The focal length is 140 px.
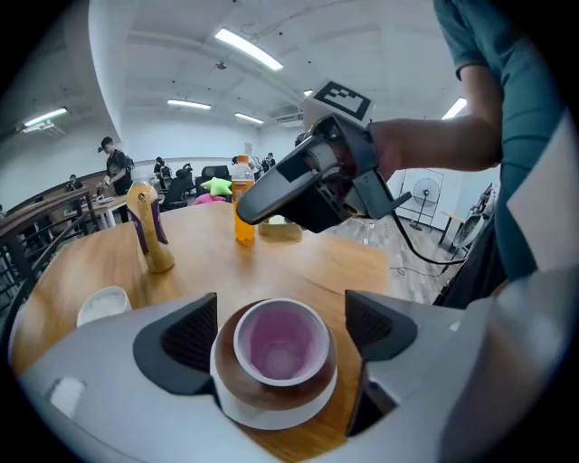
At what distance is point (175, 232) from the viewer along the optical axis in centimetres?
41.7

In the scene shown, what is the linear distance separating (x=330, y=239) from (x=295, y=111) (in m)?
5.578

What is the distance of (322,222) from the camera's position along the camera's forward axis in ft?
0.559

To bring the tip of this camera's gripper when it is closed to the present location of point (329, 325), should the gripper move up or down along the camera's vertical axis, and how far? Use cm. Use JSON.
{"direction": "down", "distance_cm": 9.2}

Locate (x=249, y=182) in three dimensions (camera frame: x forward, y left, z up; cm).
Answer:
(34.3, 9.9, 12.6)

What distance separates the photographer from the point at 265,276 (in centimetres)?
27.4

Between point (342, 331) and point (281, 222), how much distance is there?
0.356m

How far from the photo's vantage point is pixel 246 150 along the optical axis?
559.7cm

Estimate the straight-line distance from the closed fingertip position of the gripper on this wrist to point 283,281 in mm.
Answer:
162

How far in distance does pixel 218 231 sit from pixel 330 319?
42.9 centimetres

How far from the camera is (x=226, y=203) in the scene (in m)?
0.844

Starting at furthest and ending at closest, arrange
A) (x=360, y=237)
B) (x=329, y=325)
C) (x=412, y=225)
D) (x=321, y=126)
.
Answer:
1. (x=412, y=225)
2. (x=360, y=237)
3. (x=329, y=325)
4. (x=321, y=126)

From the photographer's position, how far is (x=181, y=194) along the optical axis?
1530mm

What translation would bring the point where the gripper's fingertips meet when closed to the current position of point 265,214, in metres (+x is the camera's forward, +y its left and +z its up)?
(0.020, 0.028, 0.068)

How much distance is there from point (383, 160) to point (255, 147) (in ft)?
23.306

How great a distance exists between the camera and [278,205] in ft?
0.420

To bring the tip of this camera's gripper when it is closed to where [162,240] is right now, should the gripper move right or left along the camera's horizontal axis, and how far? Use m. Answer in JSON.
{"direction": "left", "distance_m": 0.274}

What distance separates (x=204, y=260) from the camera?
29.8 cm

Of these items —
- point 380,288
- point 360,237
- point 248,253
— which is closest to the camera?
point 380,288

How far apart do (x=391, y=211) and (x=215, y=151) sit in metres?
6.186

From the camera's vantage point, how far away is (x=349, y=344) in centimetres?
14.5

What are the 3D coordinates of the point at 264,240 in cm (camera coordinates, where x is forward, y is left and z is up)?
(41.8, 6.8, -3.6)

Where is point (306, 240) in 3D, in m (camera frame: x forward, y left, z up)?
(0.438, -0.064, -0.034)

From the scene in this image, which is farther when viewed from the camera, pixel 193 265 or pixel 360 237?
pixel 360 237

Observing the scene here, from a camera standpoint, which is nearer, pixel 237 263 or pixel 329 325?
pixel 329 325

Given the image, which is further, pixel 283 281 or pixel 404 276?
pixel 404 276

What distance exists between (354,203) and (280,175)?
8.3 cm
